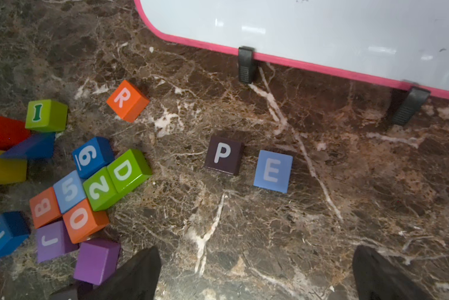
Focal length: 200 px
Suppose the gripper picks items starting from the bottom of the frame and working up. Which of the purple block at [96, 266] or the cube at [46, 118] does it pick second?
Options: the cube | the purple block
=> the cube
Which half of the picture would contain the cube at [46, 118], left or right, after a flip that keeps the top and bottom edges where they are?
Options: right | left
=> right
